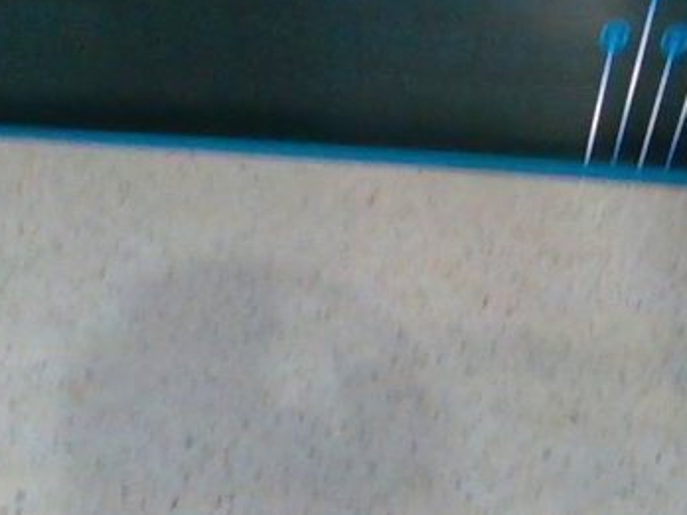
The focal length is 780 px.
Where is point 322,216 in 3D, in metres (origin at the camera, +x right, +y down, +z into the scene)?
(-0.012, -0.025, 0.485)

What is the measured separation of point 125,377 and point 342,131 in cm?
23.0

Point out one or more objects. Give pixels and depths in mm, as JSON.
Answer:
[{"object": "speckled table", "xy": [381, 411], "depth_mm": 384}]

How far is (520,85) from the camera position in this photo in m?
0.494

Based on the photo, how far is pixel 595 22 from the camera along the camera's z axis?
0.454 m

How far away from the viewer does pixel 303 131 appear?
0.549 metres

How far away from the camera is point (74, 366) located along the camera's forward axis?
41.5cm

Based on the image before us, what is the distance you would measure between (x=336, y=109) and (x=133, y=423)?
0.823 feet

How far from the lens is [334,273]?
1.480 ft

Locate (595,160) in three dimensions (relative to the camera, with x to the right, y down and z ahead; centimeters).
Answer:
(17.4, -6.7, 52.3)

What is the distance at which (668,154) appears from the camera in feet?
1.673

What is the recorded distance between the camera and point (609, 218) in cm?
47.1

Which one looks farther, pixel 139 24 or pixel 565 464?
pixel 139 24

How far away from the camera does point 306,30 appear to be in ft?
1.613

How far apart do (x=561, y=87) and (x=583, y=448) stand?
0.239 meters

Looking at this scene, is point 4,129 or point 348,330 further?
point 4,129

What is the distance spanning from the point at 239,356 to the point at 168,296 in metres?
0.061

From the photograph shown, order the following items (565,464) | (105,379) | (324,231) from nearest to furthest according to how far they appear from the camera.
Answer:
(565,464) → (105,379) → (324,231)
